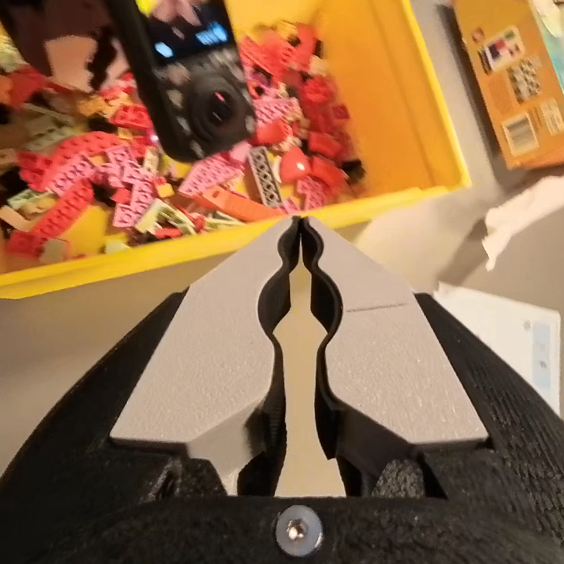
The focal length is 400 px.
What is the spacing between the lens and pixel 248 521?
2.11 inches

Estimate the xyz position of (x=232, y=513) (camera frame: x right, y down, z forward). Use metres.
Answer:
(-0.006, 0.030, 0.055)

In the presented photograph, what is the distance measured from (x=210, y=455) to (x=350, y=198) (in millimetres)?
278

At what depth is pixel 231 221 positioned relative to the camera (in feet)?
0.940

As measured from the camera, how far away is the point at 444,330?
8.5 cm

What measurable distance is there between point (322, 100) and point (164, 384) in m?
0.305

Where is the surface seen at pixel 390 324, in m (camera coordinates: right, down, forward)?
(0.024, 0.009, 0.087)

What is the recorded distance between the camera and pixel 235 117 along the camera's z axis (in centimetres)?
17.0

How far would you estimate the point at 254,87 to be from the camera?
31.2 cm

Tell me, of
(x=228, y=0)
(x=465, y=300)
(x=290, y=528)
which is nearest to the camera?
(x=290, y=528)

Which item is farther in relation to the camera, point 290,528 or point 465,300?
point 465,300

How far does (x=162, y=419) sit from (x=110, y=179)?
0.791 ft

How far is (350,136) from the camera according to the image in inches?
12.73

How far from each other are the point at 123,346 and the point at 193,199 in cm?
21.6

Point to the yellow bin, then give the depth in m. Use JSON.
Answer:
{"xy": [393, 68], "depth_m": 0.262}

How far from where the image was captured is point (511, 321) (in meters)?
0.340

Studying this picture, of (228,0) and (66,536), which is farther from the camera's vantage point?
(228,0)

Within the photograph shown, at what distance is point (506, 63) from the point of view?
338mm
